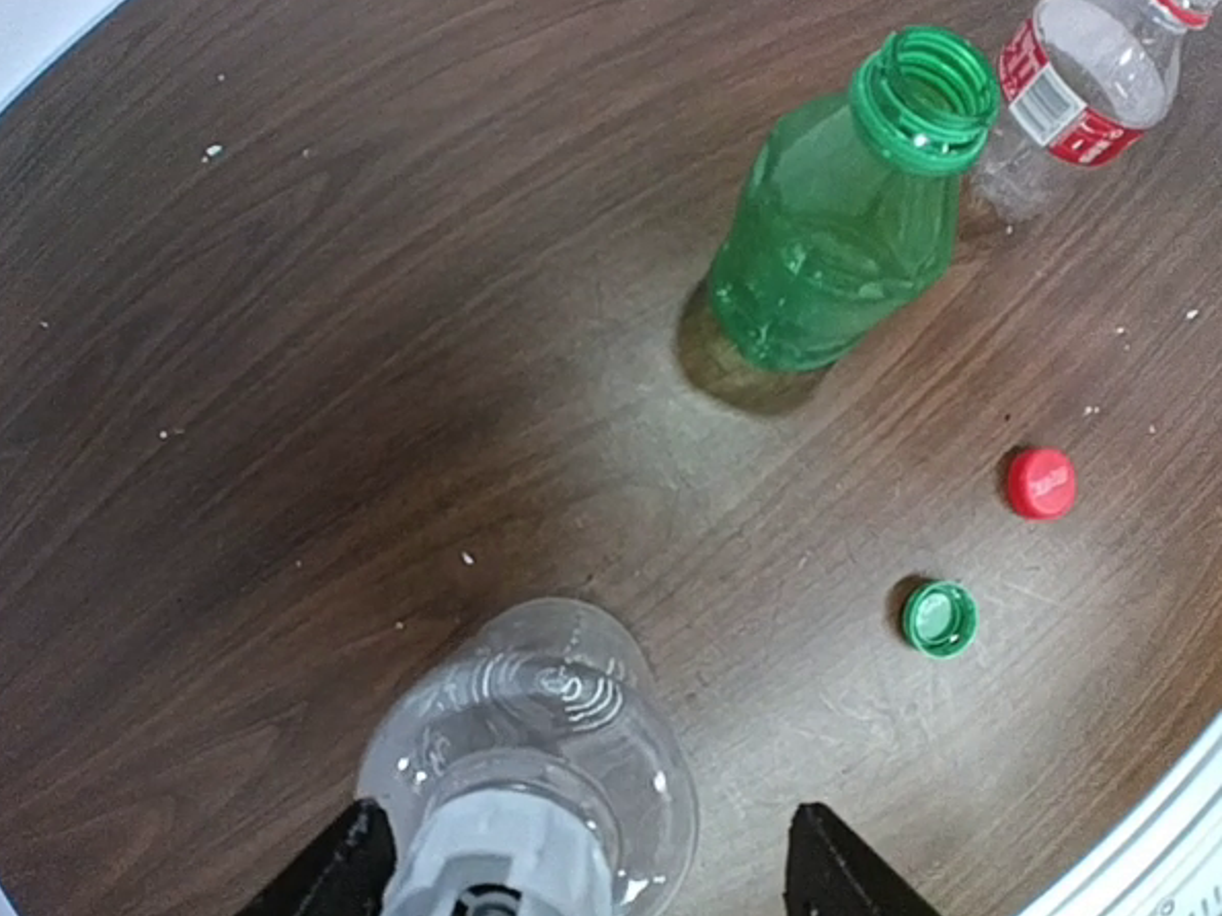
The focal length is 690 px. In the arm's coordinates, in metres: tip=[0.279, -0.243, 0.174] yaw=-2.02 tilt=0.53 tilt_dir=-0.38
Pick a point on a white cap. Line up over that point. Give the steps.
White cap: pixel (504, 873)
Spot straight below the gripper: (590, 841)
Offset right in the picture ≈ -0.011 m
Offset up in the picture ≈ 0.000 m
Picture right, in the arm's axes = (cos(yaw), sin(yaw)) = (cos(-2.02), sin(-2.02)) = (-0.434, -0.901)
Picture up, in the arm's axes = (-sin(yaw), cos(yaw)) = (0.901, -0.434)
Move = offset right × picture right + offset up × picture up = -0.011 × (-0.434, -0.901) + 0.000 × (0.901, -0.434) = (0.005, 0.010) m
New position = tip + move = (0.279, -0.243) + (0.005, 0.010) = (0.284, -0.233) m
Length of the move = √(0.005² + 0.010²) = 0.011 m
Lined up before moving (within 0.02 m)? 0.011 < 0.02, so yes
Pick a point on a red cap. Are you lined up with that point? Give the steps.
Red cap: pixel (1042, 477)
Spot straight below the gripper: (590, 841)
Offset right in the picture ≈ 0.181 m
Offset up in the picture ≈ 0.072 m
Picture right, in the arm's axes = (cos(yaw), sin(yaw)) = (cos(-2.02), sin(-2.02)) = (-0.434, -0.901)
Picture up, in the arm's axes = (-sin(yaw), cos(yaw)) = (0.901, -0.434)
Move = offset right × picture right + offset up × picture up = 0.181 × (-0.434, -0.901) + 0.072 × (0.901, -0.434) = (-0.014, -0.194) m
New position = tip + move = (0.279, -0.243) + (-0.014, -0.194) = (0.265, -0.437) m
Length of the move = √((-0.014)² + (-0.194)²) = 0.195 m
Lined up (within 0.02 m)? 0.195 ≥ 0.02, so no
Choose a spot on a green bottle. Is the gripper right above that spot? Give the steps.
Green bottle: pixel (845, 224)
Spot straight below the gripper: (590, 841)
Offset right in the picture ≈ 0.058 m
Offset up in the picture ≈ 0.119 m
Picture right, in the arm's axes = (cos(yaw), sin(yaw)) = (cos(-2.02), sin(-2.02)) = (-0.434, -0.901)
Picture up, in the arm's axes = (-sin(yaw), cos(yaw)) = (0.901, -0.434)
Move = offset right × picture right + offset up × picture up = 0.058 × (-0.434, -0.901) + 0.119 × (0.901, -0.434) = (0.082, -0.104) m
New position = tip + move = (0.279, -0.243) + (0.082, -0.104) = (0.361, -0.347) m
Length of the move = √(0.082² + (-0.104)²) = 0.132 m
Lined up (within 0.02 m)? 0.132 ≥ 0.02, so no
